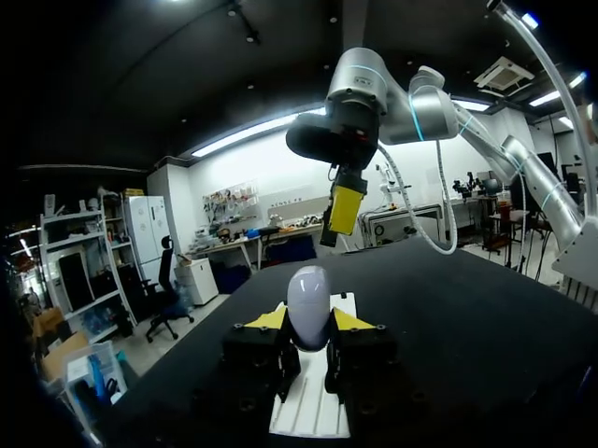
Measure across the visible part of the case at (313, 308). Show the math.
Physical size: about 2.3 cm
Edge pixels: (287, 308), (331, 308)
Apparent size = 331 - 287 = 44 px
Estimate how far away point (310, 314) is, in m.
0.09
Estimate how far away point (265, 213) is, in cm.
327.0
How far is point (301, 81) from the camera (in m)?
2.51
